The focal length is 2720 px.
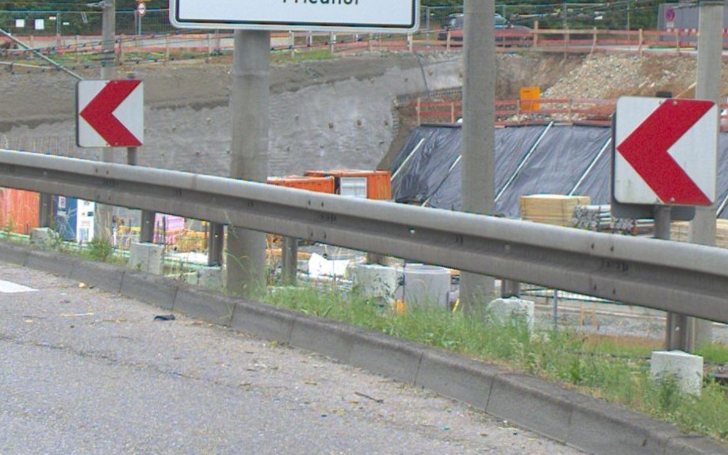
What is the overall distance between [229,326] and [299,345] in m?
1.11

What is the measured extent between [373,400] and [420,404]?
0.89ft

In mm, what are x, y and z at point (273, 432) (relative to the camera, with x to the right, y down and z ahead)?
(-376, 847, 11351)

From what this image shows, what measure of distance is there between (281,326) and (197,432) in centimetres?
394

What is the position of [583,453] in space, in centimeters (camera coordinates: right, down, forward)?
(87, 88, 1084)

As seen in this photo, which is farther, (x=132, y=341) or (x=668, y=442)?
(x=132, y=341)

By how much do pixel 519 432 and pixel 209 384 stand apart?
2.13 metres

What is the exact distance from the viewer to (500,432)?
37.5 feet

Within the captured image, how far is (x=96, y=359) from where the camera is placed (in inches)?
559

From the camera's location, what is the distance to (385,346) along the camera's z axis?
13.7 m

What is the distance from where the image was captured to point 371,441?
11065 millimetres

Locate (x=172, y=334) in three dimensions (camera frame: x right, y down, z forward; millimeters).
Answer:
(-1085, 606, 15416)

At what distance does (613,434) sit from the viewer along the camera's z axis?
1065 centimetres

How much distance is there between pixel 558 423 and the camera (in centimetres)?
1143

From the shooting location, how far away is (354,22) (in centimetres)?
1862

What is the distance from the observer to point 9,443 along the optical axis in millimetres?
10991

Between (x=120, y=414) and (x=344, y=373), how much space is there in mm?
1871

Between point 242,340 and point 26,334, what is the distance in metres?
1.29

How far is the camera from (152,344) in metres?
15.0
